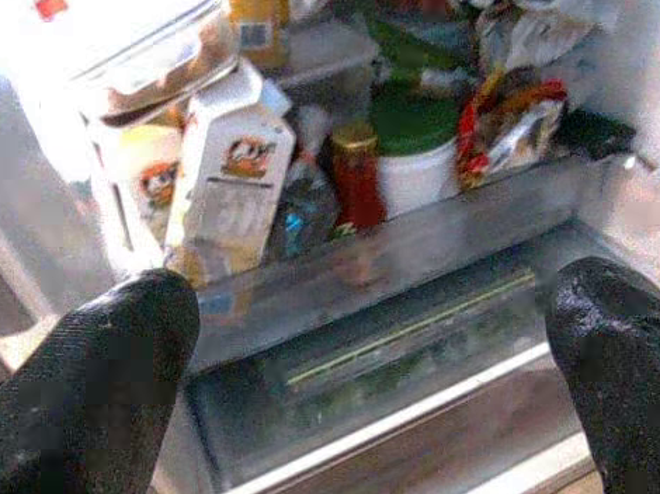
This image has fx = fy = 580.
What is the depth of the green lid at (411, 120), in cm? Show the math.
Real size ≈ 7.9 cm
Edge pixels: (371, 123), (458, 117)
Apparent size = √((458 - 371)² + (123 - 117)²) = 87 px
Distance from the camera = focal length × real size / apparent size = 580 × 7.9 / 87 = 52.7 cm
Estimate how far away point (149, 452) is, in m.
0.08
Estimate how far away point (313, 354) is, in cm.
55.9
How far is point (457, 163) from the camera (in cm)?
52.0
